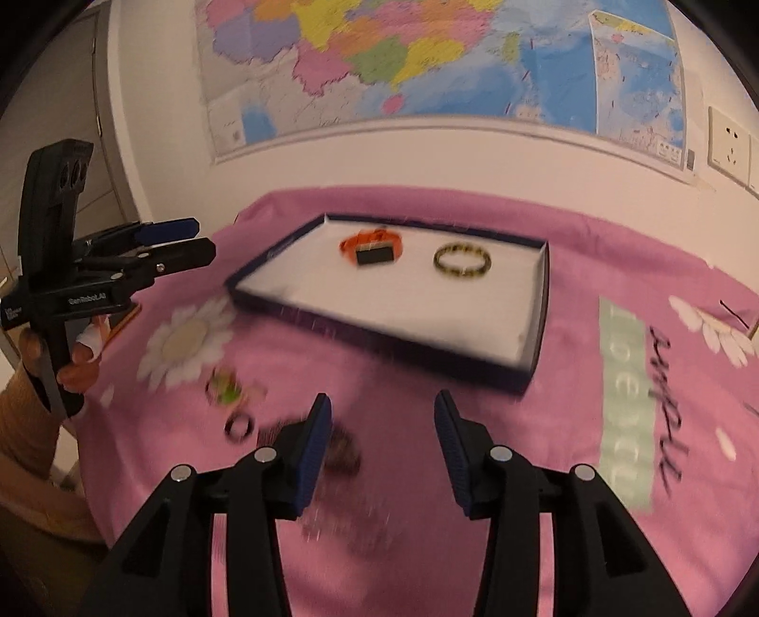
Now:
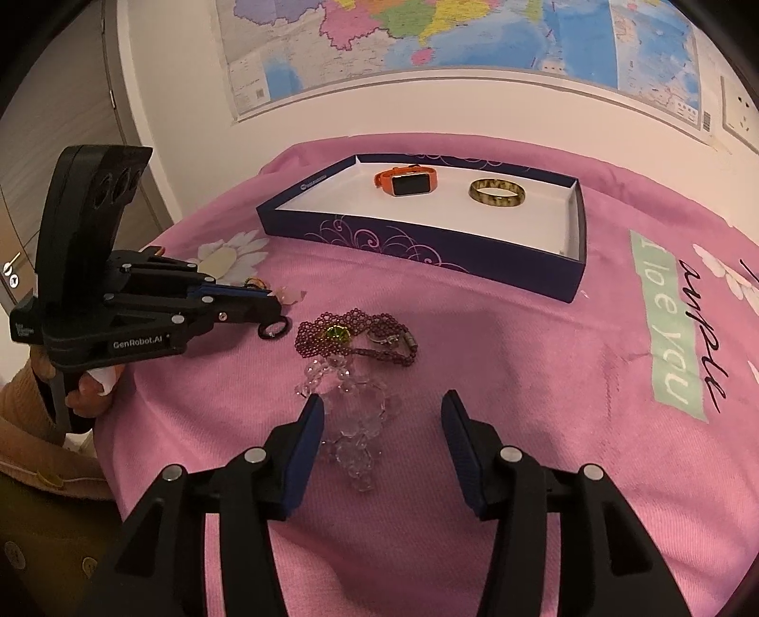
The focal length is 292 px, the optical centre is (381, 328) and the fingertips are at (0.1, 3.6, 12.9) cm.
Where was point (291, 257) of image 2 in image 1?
[255, 340]
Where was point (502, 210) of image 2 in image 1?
[465, 285]
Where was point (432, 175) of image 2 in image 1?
[397, 244]
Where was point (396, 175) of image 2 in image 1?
[359, 246]
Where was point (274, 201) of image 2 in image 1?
[241, 273]
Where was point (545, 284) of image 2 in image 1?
[497, 382]
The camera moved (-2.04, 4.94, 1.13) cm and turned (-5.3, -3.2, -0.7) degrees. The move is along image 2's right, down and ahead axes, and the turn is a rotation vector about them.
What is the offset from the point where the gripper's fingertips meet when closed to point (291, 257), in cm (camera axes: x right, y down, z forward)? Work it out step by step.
Match in image 1: (255, 340)
Lens distortion: too large to triangulate
Estimated depth ≈ 24.4 cm
Right of the camera ≈ -8.0 cm
Down from the camera ≈ -6.3 cm
From the fingertips = (right, down, depth) - fingertips = (-8.0, -6.3, 24.4) - (0.1, 3.6, 12.9) = (-8.1, -9.9, 11.5) cm
Between the fingers? no
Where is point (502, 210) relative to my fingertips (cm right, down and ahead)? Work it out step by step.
Match in image 1: (465, 285)
Lens distortion: too large to triangulate
Estimated depth ≈ 24.7 cm
Right of the camera ≈ 11.7 cm
Down from the camera ≈ -11.3 cm
From the fingertips = (right, down, depth) - fingertips = (11.7, -11.3, 24.7) - (0.1, 3.6, 12.9) = (11.6, -14.9, 11.8) cm
Between the fingers? no
